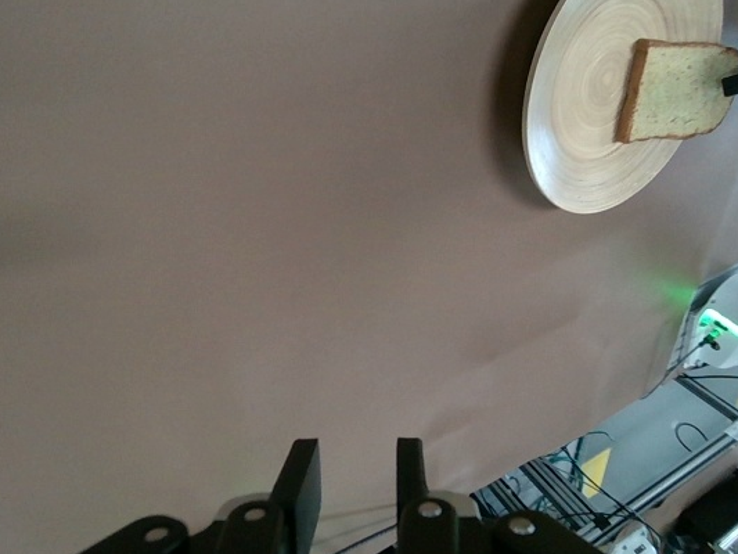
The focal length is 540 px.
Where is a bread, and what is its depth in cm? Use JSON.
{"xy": [676, 100], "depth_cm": 64.0}
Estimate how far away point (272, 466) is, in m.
0.643
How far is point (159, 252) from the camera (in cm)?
44.6
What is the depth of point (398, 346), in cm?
65.6
